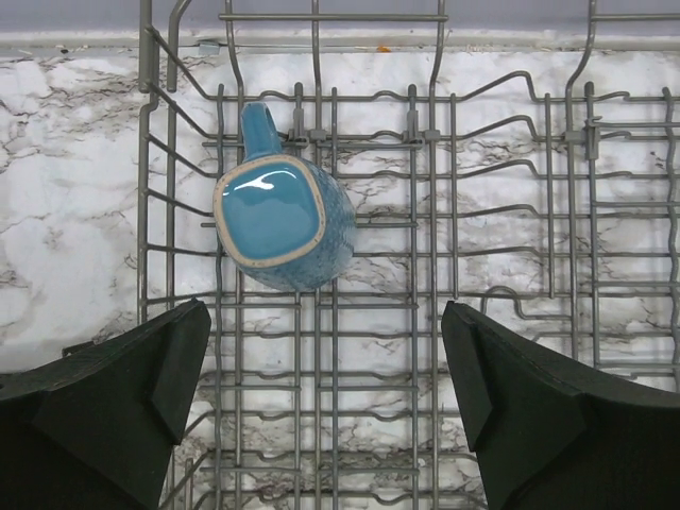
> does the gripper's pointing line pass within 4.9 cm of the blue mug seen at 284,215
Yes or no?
yes
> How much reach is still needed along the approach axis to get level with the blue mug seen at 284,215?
2 in
